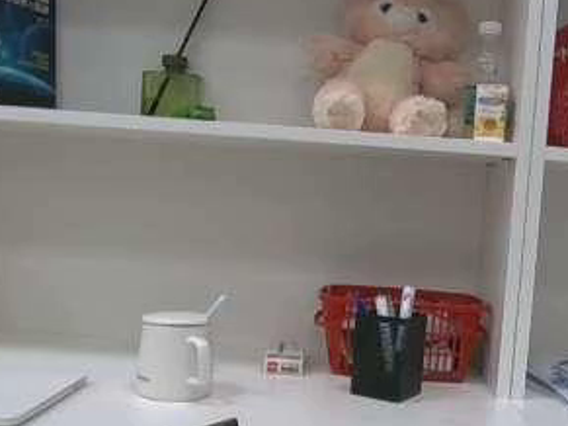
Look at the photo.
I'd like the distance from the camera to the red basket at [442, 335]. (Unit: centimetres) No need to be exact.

Looks like 107 cm.

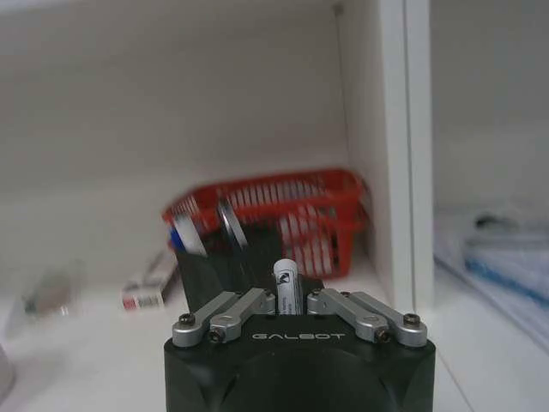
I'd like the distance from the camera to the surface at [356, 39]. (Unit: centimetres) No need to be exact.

Looks like 37 cm.

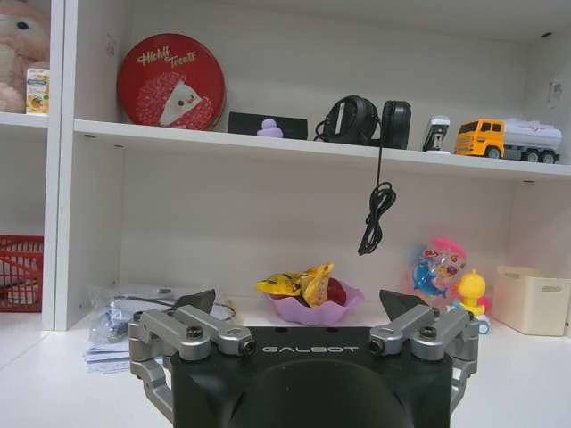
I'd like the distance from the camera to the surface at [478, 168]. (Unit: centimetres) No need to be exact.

Looks like 64 cm.

